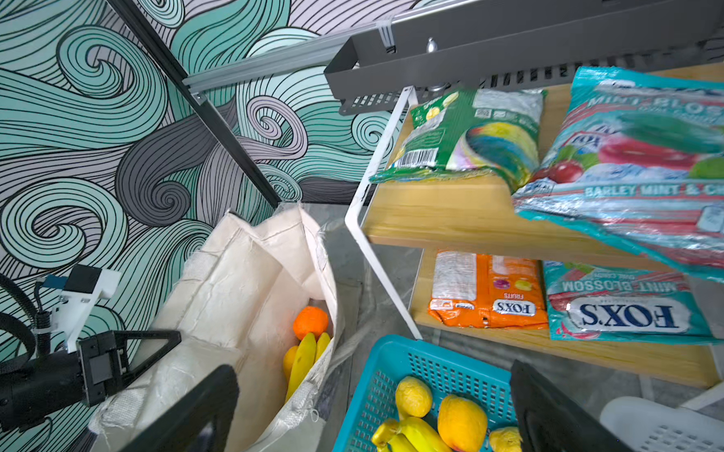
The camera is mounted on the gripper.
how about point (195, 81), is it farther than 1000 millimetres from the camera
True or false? False.
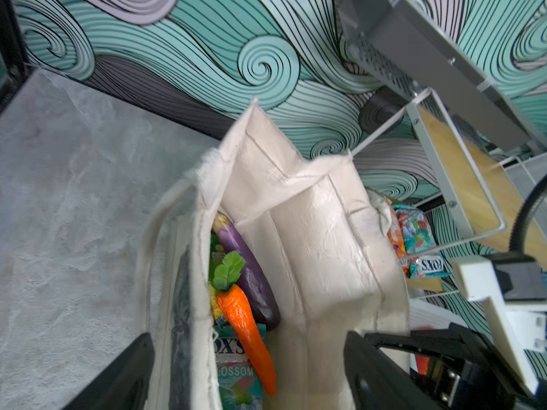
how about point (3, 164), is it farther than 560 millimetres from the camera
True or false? False.
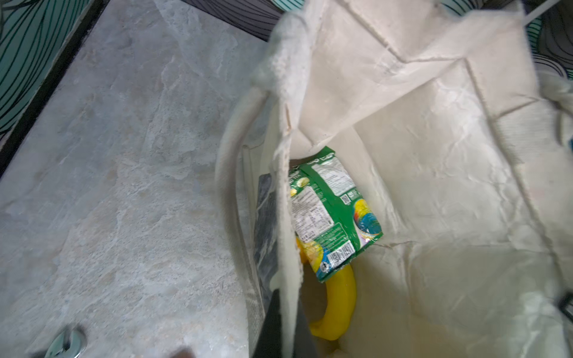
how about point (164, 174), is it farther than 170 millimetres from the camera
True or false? True.
